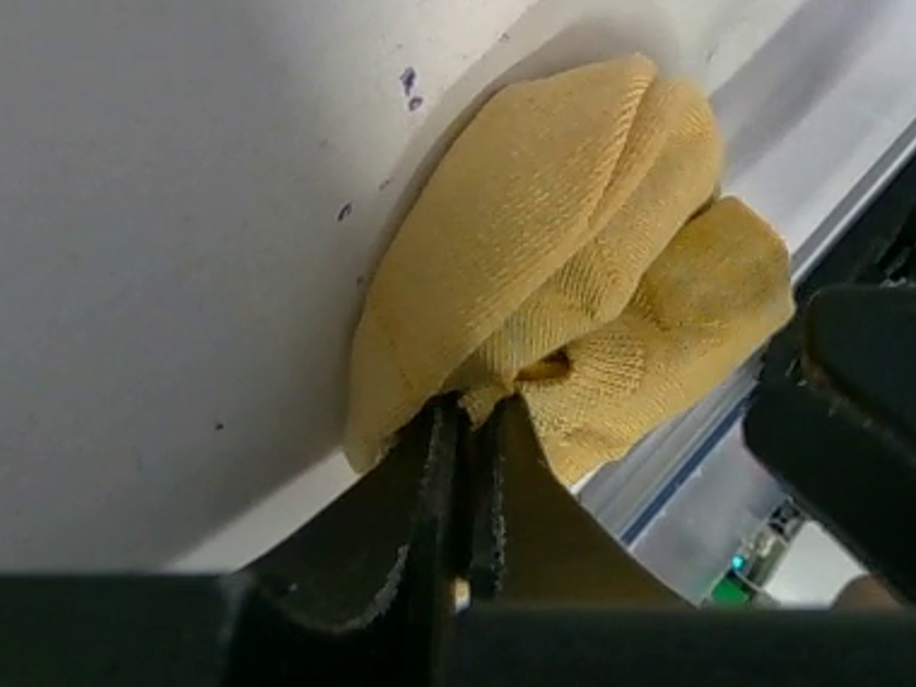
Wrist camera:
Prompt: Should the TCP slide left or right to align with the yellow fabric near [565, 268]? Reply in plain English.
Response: Going by the photo, right.

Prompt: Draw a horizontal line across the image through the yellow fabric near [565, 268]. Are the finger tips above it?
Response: No.

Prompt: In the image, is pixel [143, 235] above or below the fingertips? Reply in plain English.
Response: Pixel [143, 235] appears above the fingertips in the image.

